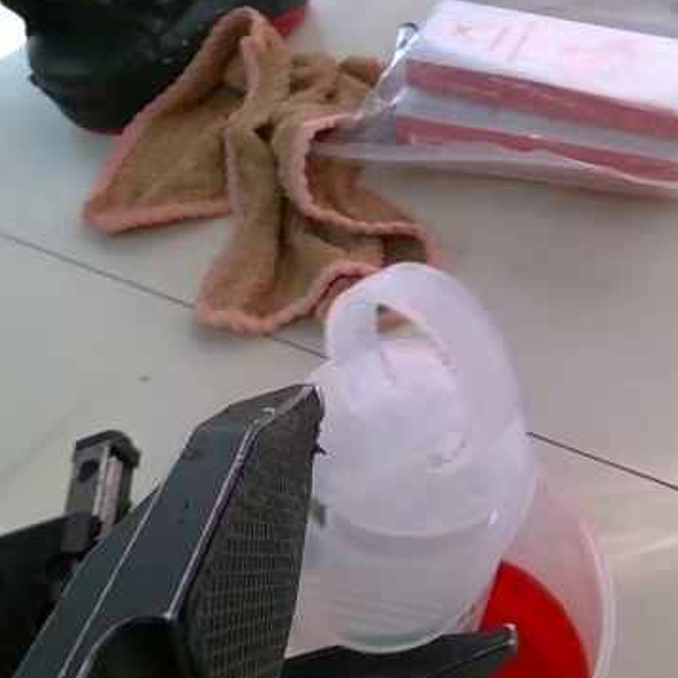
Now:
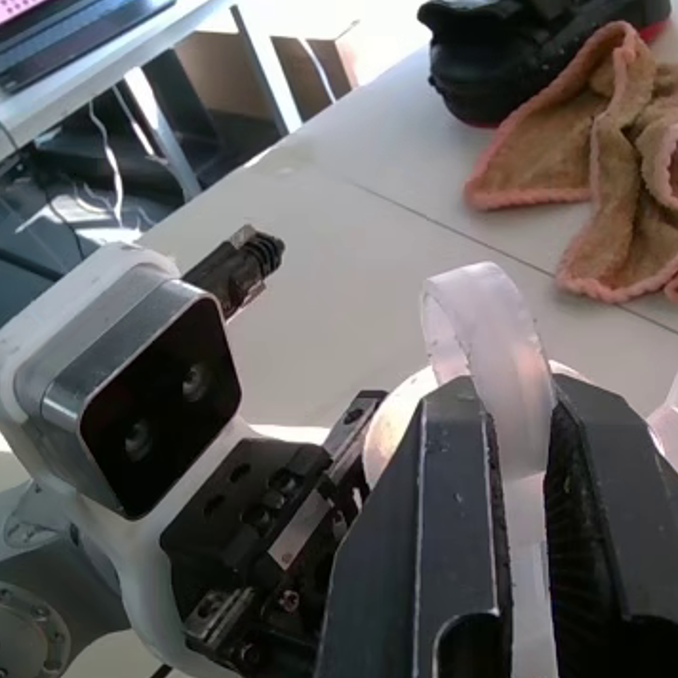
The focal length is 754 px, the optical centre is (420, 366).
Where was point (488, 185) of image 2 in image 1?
[113, 203]
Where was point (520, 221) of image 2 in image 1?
[154, 244]
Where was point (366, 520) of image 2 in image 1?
on the gripper
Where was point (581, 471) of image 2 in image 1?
on the gripper
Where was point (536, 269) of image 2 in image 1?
[174, 301]
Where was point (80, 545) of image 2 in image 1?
out of view
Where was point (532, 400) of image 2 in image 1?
moved
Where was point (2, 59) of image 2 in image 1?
out of view
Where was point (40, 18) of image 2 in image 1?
out of view
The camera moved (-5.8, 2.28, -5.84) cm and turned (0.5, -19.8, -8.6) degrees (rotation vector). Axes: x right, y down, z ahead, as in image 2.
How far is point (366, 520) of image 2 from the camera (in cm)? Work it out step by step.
In image 1: it moves with the camera, so can't triangulate
Depth by eye ~ 6.9 cm
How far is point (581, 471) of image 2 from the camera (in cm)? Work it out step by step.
In image 1: it moves with the camera, so can't triangulate
Depth by eye ~ 7.4 cm
